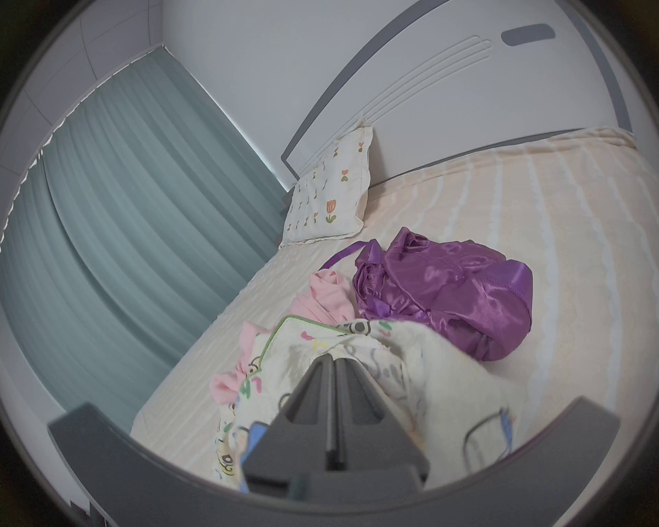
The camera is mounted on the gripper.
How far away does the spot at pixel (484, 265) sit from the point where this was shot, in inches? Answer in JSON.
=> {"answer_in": 5.6}
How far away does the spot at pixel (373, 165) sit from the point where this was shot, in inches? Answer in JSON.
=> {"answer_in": 25.6}
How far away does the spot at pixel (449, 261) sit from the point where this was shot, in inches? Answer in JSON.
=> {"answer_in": 6.7}
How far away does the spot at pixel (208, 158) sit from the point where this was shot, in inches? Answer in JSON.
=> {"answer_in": 41.7}
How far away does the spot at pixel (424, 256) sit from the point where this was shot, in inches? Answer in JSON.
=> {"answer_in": 7.8}
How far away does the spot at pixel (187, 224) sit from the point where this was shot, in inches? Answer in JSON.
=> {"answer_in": 40.7}
